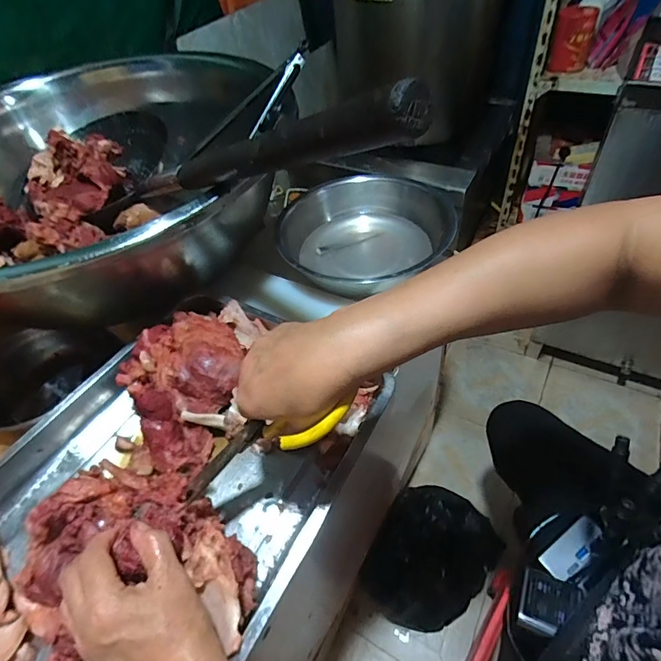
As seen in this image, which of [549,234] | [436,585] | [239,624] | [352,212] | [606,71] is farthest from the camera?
[606,71]

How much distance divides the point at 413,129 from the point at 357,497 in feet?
3.40

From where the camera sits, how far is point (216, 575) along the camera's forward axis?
0.35 metres

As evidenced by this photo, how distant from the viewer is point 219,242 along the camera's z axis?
0.65 metres

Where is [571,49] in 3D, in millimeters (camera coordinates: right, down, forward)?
(878, -1022, 1518)

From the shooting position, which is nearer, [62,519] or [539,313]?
[539,313]

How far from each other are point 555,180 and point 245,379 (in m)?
1.77

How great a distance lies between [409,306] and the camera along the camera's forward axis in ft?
0.95

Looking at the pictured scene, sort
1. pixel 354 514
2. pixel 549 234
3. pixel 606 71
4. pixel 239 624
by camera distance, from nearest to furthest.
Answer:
pixel 549 234
pixel 239 624
pixel 354 514
pixel 606 71

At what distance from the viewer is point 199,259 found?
62.8cm

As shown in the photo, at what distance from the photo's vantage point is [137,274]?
565 mm

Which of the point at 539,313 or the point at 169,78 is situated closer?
the point at 539,313

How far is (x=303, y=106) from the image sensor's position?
190.6cm

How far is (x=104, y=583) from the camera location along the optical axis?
0.986 ft

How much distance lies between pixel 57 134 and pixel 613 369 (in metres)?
1.56

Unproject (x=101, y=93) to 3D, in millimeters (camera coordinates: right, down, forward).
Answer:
(-449, -466, 818)

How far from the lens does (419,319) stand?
28.4 centimetres

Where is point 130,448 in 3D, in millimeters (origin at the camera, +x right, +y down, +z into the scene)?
(-244, 144, 508)

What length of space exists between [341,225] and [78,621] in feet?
2.15

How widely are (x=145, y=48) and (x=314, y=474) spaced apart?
4.040 feet

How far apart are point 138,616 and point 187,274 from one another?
0.44m

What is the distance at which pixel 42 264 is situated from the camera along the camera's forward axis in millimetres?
438

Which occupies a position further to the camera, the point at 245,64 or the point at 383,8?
the point at 383,8
